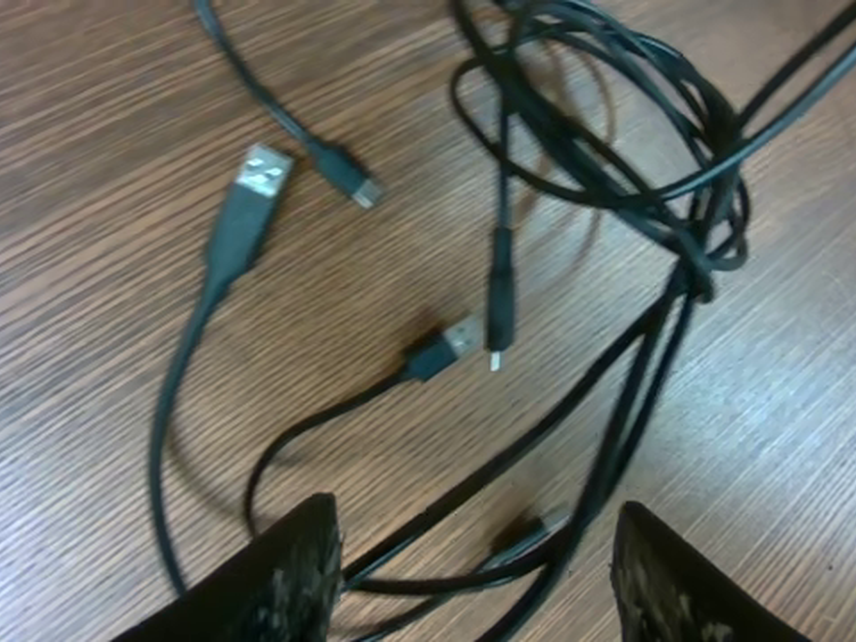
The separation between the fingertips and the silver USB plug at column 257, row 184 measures 131 mm.
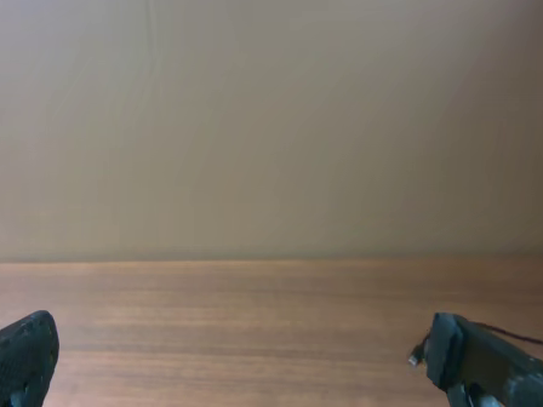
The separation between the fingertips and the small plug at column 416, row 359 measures 402 mm.
